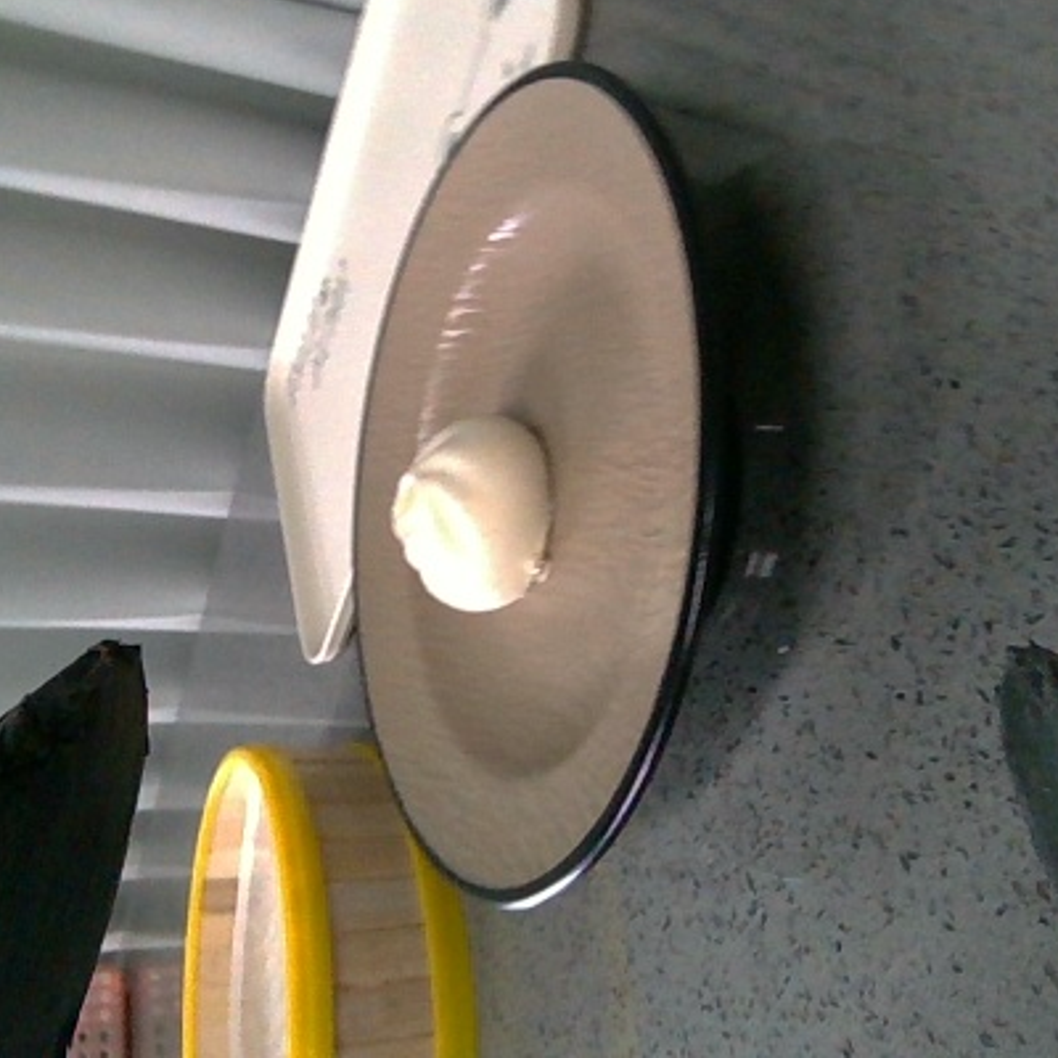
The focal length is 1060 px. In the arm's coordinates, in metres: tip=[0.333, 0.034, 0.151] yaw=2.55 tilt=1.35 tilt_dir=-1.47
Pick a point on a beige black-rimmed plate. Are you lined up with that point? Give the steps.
Beige black-rimmed plate: pixel (540, 310)
Going straight down, the gripper lands: right of the image
Error right in the image ≈ -0.175 m
Error up in the image ≈ 0.130 m
Image right, in the arm's axes = (cos(yaw), sin(yaw)) = (cos(2.55), sin(2.55)) = (-0.830, 0.558)
Image up, in the arm's axes = (-sin(yaw), cos(yaw)) = (-0.558, -0.830)
Move = error right × image right + error up × image up = -0.175 × (-0.830, 0.558) + 0.130 × (-0.558, -0.830) = (0.073, -0.206) m
New position = tip + move = (0.333, 0.034) + (0.073, -0.206) = (0.406, -0.172) m
Length of the move = √(0.073² + (-0.206)²) = 0.219 m
Lined up (within 0.02 m)? 0.219 ≥ 0.02, so no
